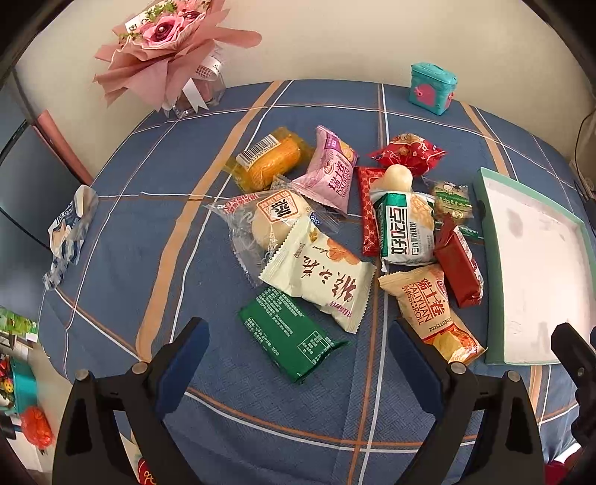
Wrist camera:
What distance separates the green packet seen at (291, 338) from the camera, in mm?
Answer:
164 mm, roughly.
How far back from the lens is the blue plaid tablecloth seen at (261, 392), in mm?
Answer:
Close to 167 mm.
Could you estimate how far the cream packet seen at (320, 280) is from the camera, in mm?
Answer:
It's roughly 180 mm from the lens.
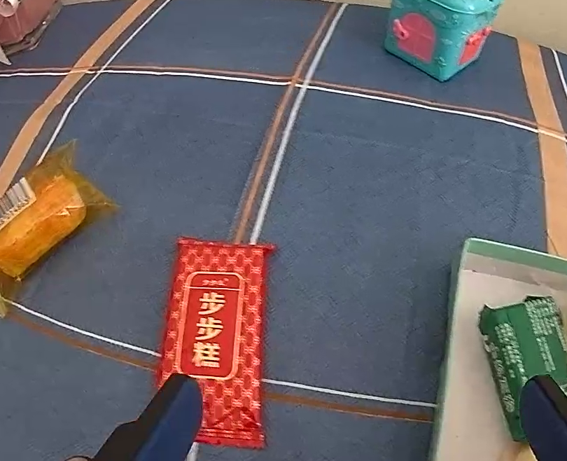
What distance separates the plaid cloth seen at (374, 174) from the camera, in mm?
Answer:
284 mm, roughly.
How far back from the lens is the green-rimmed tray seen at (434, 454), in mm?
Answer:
Close to 167 mm.
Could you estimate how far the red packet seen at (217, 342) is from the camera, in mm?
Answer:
It's roughly 222 mm from the lens.
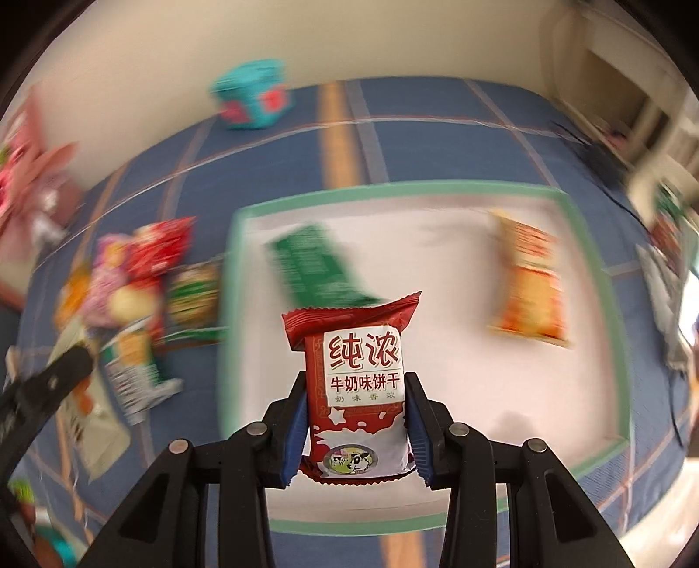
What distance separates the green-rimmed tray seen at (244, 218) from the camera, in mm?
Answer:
207 mm, roughly.
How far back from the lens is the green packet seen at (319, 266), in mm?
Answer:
Close to 172 mm.
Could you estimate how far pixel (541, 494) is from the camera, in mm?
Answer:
It's roughly 41 mm from the lens.
